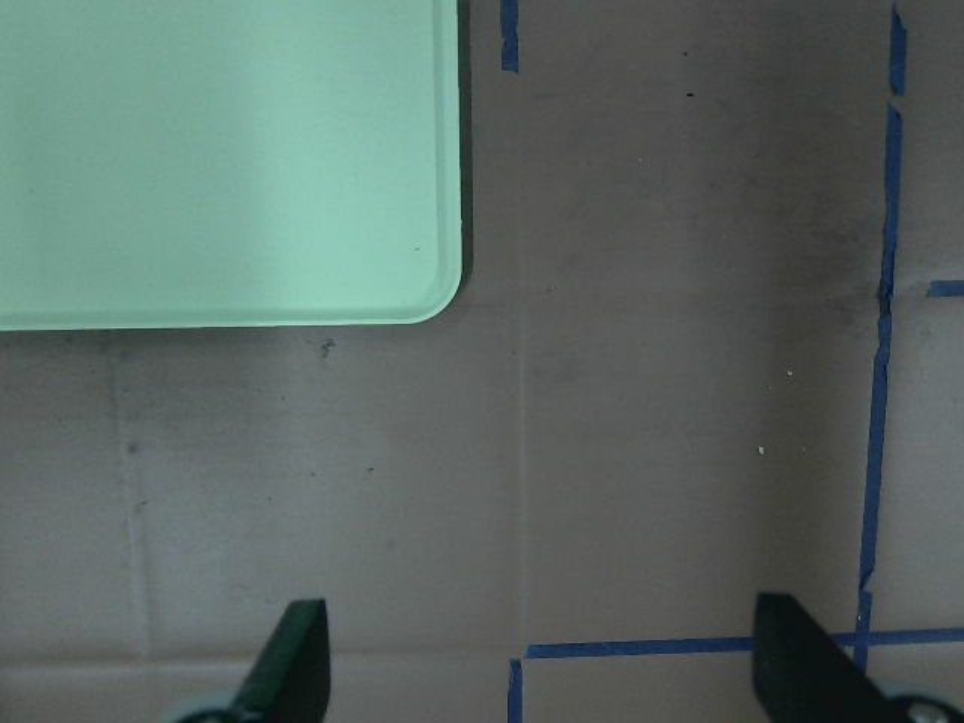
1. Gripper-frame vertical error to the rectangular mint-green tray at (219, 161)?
Up by 14.7 cm
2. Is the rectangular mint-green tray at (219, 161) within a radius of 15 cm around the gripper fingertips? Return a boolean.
False
